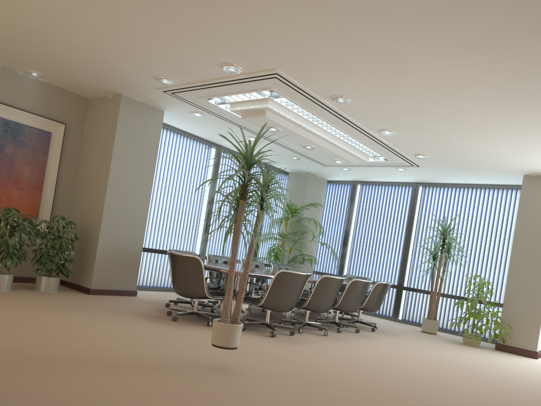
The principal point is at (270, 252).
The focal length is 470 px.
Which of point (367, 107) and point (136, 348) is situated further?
point (367, 107)

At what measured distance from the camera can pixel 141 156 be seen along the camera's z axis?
7338mm

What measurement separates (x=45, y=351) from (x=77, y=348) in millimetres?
288

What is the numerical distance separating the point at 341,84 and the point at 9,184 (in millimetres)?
4881

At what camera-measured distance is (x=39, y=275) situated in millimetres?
6650

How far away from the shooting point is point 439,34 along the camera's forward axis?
12.7ft

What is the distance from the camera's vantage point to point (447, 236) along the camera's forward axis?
853 cm

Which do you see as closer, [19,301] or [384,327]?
[19,301]

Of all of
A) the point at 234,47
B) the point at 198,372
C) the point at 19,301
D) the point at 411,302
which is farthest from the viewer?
the point at 411,302

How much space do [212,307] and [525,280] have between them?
17.2 ft

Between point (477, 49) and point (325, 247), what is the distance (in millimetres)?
7696

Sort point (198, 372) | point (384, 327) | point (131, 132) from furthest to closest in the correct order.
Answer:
point (384, 327) → point (131, 132) → point (198, 372)

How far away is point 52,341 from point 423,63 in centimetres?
421

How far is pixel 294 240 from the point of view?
32.4 feet

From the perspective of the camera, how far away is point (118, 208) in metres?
7.13

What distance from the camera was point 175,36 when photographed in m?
4.72

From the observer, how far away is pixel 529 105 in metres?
5.04

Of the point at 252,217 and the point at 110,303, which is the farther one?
the point at 252,217

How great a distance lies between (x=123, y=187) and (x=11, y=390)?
4856 millimetres

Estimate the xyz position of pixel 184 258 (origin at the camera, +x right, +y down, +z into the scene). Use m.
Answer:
(-1.06, 0.08, 5.72)

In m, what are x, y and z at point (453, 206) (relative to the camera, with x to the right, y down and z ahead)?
(3.80, -0.96, 9.70)

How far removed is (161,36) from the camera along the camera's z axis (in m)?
4.76

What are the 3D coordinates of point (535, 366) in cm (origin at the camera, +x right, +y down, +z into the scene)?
(388, 167, 681)
